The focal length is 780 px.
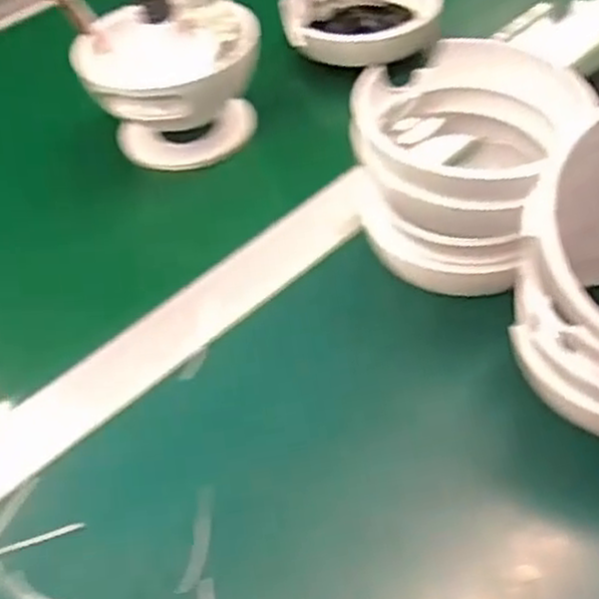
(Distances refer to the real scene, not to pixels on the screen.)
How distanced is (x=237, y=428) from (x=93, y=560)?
0.099 metres

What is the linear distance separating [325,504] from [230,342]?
10.3 cm

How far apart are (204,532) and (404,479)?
0.124 metres

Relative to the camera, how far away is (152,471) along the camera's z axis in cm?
41.5

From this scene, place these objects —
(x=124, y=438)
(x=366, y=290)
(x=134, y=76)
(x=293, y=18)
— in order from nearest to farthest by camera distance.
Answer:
(x=124, y=438), (x=366, y=290), (x=134, y=76), (x=293, y=18)

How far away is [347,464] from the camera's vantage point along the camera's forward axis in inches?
17.07

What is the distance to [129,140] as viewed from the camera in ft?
1.857

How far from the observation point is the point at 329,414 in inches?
17.36

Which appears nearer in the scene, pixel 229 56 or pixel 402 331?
pixel 402 331

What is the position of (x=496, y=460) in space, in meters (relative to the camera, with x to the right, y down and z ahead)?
(0.104, 0.085, 0.415)

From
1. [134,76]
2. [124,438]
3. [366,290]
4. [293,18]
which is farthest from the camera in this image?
[293,18]

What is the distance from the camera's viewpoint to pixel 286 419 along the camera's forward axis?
0.439m

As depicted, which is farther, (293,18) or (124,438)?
(293,18)

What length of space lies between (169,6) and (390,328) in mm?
262

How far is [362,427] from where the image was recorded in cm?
43.8

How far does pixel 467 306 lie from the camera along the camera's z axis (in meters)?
0.436

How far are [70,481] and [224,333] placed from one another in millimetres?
113

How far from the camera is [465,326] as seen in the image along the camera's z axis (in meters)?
0.436

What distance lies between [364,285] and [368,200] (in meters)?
0.049

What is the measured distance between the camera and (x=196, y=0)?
1.723 ft

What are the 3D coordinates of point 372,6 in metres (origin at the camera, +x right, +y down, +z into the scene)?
(0.061, -0.244, 0.646)

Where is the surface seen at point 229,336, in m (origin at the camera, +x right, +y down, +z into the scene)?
(-0.040, 0.021, 0.443)

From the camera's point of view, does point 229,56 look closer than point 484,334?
No
